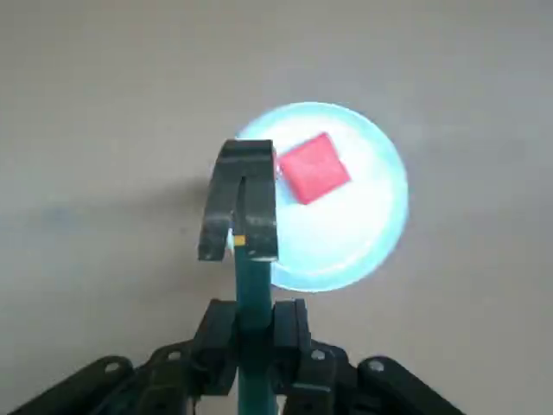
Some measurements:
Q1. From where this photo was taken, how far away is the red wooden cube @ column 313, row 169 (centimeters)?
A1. 28.7

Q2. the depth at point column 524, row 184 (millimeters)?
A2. 357

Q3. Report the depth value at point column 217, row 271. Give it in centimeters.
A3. 34.4

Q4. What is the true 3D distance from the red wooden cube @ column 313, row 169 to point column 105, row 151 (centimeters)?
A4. 20.5

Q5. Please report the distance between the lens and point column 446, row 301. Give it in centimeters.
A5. 36.3

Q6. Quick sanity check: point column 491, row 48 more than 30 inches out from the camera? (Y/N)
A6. N

